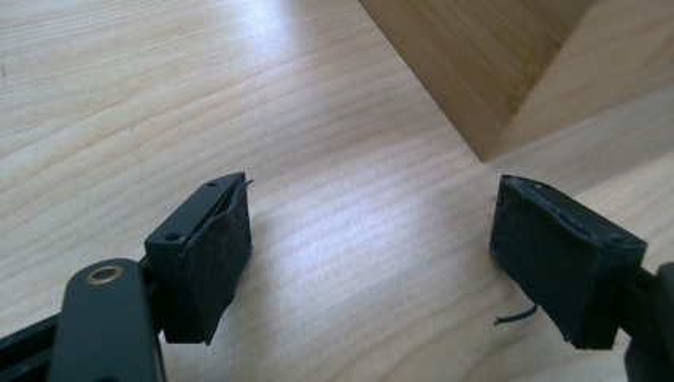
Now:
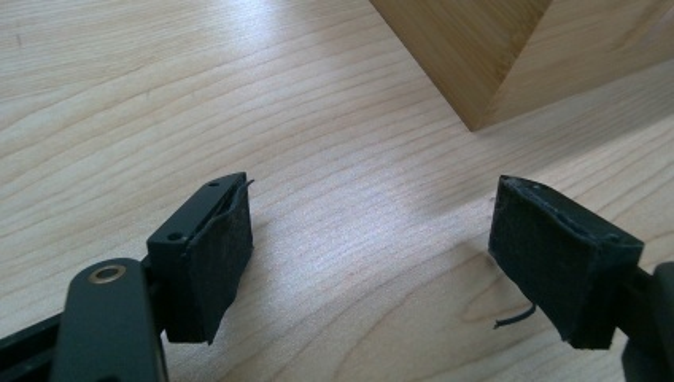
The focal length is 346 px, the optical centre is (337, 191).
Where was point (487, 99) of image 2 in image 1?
[495, 132]
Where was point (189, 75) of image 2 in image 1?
[176, 106]
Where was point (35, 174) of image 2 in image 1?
[13, 220]
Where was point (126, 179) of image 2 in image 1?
[107, 224]
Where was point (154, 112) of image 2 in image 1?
[139, 148]
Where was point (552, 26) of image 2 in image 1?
[568, 58]
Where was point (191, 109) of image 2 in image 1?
[177, 144]
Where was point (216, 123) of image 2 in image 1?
[203, 159]
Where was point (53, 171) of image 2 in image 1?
[32, 216]
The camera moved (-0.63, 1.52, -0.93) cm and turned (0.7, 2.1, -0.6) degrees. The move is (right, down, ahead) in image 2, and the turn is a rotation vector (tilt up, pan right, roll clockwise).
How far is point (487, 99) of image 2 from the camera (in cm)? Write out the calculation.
Same point in image 1: (495, 132)
Lens distortion: small
Corrected for the turn = (495, 132) rotated by (-0.7, -2.1, 0.6) degrees = (480, 139)
Shift in y = 139 - 99 = 40 px
Pixels from centre = 139 - 191 = -52 px
Depth = (focal length * move down - pixels from centre * move ahead) / shift = (346 * 1.52 - (-52) * (-0.93)) / 40 = (525.92 - 48.36) / 40 = 477.56 / 40 = 11.9 cm
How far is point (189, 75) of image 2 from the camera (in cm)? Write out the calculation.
Same point in image 1: (176, 106)
Lens distortion: small
Corrected for the turn = (176, 106) rotated by (-0.7, -2.1, 0.6) degrees = (162, 107)
Shift in y = 107 - 75 = 32 px
Pixels from centre = 107 - 191 = -84 px
Depth = (focal length * move down - pixels from centre * move ahead) / shift = (346 * 1.52 - (-84) * (-0.93)) / 32 = (525.92 - 78.12) / 32 = 447.8 / 32 = 14.0 cm
